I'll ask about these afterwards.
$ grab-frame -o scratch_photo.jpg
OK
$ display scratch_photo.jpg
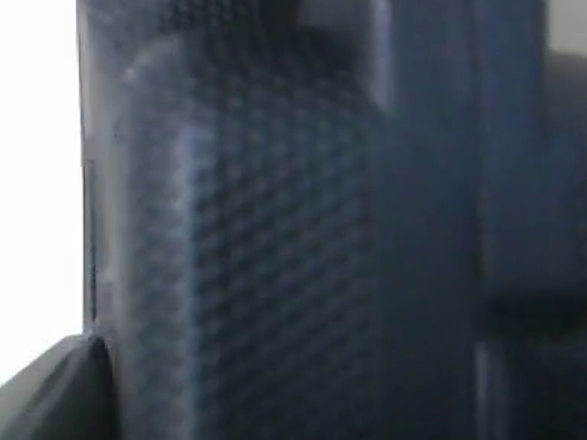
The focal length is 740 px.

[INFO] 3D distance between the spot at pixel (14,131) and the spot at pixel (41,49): 4 cm.
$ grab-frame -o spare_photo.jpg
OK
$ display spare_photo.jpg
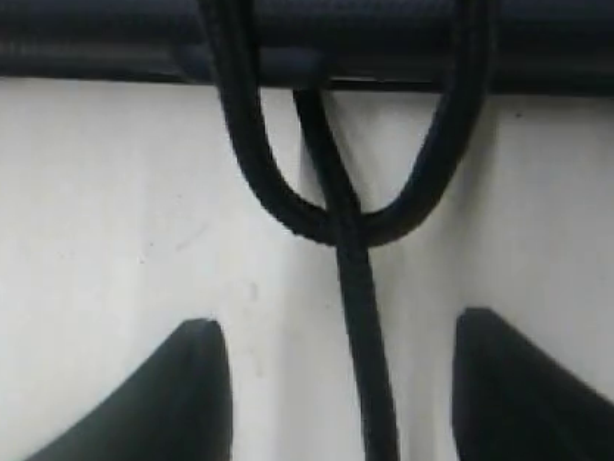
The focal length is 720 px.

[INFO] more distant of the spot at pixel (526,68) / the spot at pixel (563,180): The spot at pixel (563,180).
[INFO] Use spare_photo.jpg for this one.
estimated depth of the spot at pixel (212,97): 18 cm.
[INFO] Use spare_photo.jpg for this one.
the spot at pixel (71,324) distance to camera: 20 cm.
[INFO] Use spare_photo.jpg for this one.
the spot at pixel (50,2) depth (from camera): 13 cm.
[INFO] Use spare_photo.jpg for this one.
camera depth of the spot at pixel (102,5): 13 cm.
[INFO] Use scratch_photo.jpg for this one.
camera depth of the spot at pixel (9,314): 35 cm.
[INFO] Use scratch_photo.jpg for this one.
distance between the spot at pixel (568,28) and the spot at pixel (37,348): 25 cm.
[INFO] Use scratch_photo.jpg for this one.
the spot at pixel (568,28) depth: 22 cm.
